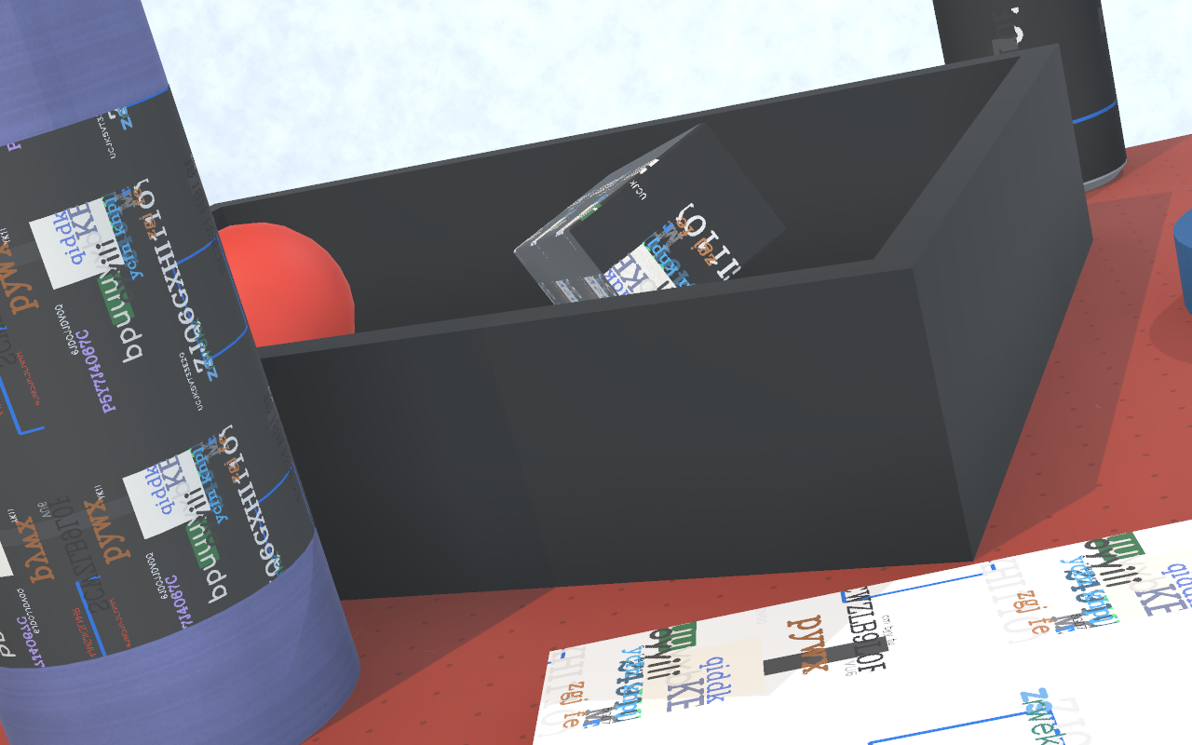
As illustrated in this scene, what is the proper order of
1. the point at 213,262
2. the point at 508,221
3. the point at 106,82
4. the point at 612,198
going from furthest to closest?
1. the point at 508,221
2. the point at 612,198
3. the point at 213,262
4. the point at 106,82

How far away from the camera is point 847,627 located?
365mm

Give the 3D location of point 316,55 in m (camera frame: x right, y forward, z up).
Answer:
(-0.555, 3.340, 0.629)

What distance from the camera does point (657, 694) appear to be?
358mm

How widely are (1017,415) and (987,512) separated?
5.5 cm

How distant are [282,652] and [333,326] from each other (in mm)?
269

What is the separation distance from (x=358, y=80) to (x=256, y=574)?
3048 mm

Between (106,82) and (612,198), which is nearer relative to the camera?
(106,82)

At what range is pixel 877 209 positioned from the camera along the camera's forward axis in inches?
25.29

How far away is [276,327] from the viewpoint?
639 mm

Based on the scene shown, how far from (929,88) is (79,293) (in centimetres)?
35.7

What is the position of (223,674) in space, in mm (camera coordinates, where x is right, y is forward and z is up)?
(-87, 391, -70)

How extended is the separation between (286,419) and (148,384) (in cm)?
9.5

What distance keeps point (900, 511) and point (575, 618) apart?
0.287ft

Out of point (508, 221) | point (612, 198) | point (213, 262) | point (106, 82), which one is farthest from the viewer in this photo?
point (508, 221)

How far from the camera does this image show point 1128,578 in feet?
1.16

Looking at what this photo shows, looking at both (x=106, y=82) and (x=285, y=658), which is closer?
(x=106, y=82)

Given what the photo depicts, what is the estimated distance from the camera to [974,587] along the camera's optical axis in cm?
36.7

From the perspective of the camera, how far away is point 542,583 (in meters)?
0.46

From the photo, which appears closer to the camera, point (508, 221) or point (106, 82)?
point (106, 82)

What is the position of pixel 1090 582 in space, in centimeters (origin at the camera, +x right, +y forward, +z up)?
(10.5, 35.6, -4.4)

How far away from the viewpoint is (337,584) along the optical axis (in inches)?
18.98

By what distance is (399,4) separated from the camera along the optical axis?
10.830 ft
